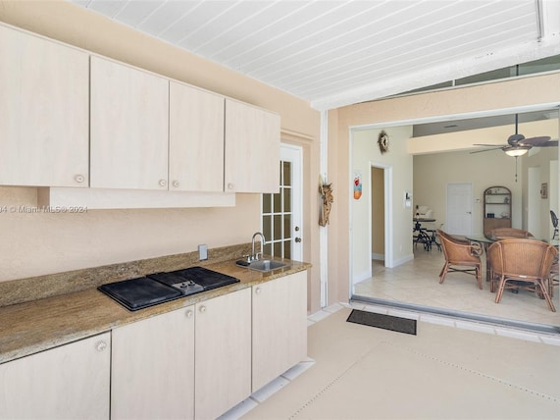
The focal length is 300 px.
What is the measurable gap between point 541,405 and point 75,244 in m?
3.37

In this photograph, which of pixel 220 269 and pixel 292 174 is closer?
pixel 220 269

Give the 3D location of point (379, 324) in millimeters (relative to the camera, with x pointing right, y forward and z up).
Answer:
(1155, 3483, -1337)

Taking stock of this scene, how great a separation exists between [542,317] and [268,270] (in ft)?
11.7

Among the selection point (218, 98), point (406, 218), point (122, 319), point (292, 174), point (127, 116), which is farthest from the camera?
point (406, 218)

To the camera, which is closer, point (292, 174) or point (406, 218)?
point (292, 174)

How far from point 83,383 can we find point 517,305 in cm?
491

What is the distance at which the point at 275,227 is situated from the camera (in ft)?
11.3

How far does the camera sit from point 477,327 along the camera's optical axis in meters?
3.44

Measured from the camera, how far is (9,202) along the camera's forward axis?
1.60 m

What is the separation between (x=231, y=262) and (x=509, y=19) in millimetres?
2724

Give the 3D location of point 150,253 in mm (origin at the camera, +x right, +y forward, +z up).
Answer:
(-978, 2217, -329)

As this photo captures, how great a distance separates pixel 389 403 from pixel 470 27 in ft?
8.92

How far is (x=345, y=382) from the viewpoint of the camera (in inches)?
94.0

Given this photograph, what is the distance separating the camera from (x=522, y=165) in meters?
8.39

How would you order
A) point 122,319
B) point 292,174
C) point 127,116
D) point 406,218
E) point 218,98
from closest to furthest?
point 122,319, point 127,116, point 218,98, point 292,174, point 406,218

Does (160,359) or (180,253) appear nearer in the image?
(160,359)

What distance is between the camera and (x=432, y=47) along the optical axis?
7.77 ft

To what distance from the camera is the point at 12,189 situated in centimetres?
161

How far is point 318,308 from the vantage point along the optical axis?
3873mm

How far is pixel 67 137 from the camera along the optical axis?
4.91 feet

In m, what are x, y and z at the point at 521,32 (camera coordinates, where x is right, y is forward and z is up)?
(1.75, 2.18, 1.29)

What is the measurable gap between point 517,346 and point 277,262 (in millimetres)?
2561
